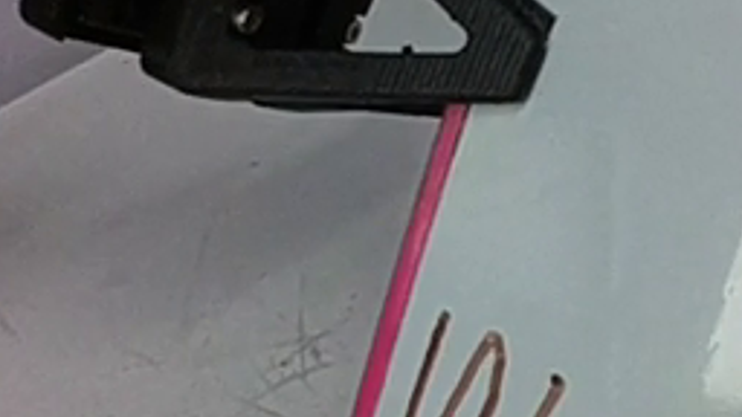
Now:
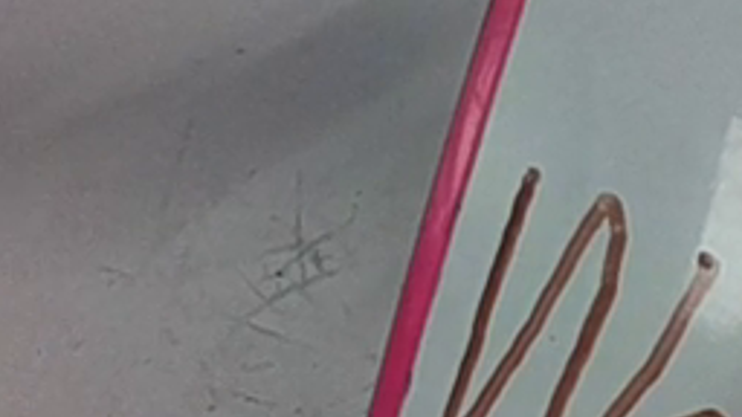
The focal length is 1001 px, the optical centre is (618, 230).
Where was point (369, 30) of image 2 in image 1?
[369, 148]
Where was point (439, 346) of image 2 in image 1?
out of view
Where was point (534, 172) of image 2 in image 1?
[446, 313]
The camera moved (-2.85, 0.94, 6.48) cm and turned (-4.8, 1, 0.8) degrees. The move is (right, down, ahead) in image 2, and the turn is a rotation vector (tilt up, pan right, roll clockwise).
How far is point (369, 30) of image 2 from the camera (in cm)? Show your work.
Same point in image 1: (369, 148)
Lens distortion: too large to triangulate
Depth ≈ 49.5 cm
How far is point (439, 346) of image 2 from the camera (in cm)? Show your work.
Same point in image 1: out of view, so can't triangulate
Depth ≈ 15.7 cm
